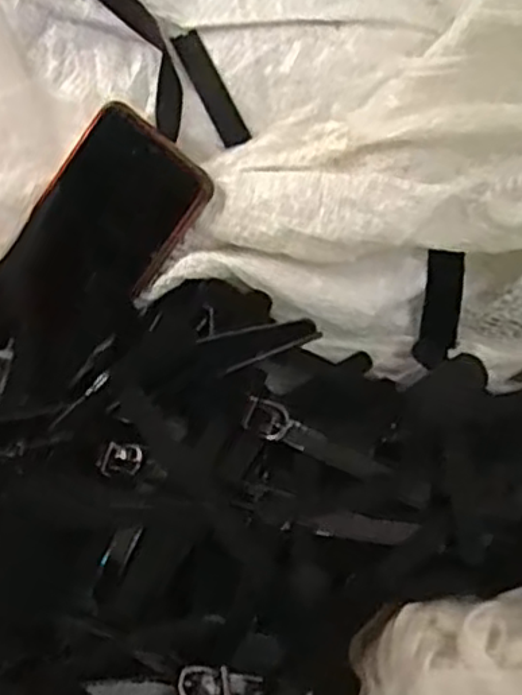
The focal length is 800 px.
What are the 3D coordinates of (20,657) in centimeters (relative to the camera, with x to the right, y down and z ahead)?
(-9.5, 12.2, 31.5)

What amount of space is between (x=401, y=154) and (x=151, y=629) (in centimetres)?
22.5

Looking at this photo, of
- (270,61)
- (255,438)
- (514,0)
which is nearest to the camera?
(514,0)

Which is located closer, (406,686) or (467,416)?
(406,686)

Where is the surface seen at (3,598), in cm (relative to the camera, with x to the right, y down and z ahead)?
(-10.6, 10.3, 32.7)

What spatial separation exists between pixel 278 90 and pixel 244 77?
2.2 cm

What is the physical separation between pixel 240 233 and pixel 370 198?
7.0 centimetres

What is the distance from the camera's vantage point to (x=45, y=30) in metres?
0.428

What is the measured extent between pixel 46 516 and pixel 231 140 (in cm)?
20.8

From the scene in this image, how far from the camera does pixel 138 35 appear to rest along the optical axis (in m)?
0.417

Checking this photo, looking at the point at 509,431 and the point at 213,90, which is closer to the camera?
the point at 509,431

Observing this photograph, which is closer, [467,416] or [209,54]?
[467,416]

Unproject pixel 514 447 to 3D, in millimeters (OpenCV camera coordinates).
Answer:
(112, 45, 362)

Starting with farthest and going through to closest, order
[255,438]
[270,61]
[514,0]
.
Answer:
[270,61] → [255,438] → [514,0]

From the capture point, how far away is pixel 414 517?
1.183 ft

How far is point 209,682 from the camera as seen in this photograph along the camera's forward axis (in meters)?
0.312

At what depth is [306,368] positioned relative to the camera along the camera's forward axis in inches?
15.66

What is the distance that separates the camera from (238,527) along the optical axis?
0.341 m

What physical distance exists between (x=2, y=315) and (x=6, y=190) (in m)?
0.073

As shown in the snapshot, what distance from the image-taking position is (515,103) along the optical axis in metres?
0.319

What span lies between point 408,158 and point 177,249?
13.1 centimetres

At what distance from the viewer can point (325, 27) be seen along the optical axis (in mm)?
392

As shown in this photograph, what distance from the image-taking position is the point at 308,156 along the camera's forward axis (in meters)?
0.381
